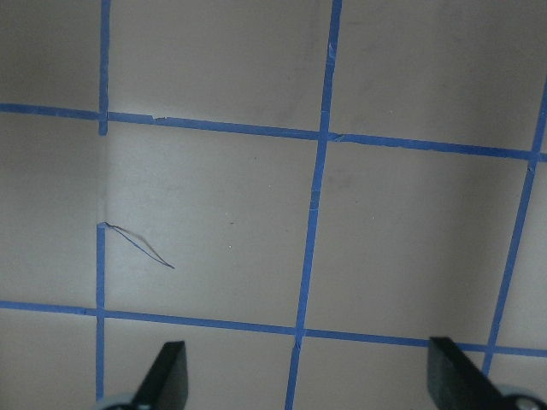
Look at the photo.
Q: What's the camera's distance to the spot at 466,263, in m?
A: Approx. 0.47 m.
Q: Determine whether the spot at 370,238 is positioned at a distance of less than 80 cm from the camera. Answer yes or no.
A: Yes.
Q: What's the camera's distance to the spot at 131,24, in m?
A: Approx. 0.42 m.
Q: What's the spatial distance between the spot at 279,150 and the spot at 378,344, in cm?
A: Approx. 27 cm.
